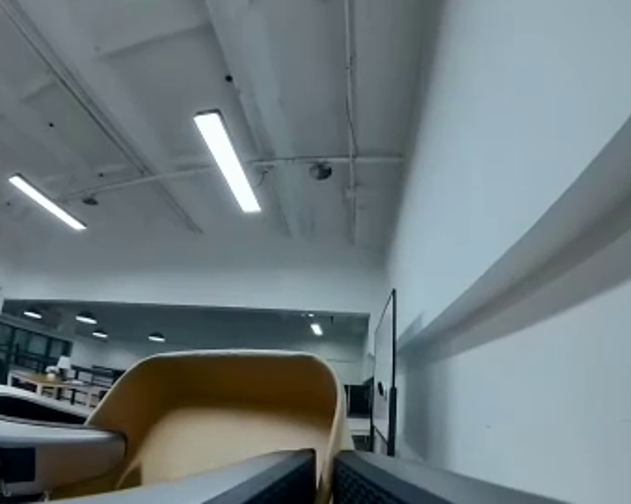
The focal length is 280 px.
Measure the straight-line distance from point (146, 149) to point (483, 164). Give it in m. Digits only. 3.32
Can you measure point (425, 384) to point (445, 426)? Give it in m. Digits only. 0.52
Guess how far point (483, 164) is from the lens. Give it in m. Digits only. 0.87
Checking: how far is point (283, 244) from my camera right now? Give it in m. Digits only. 4.04
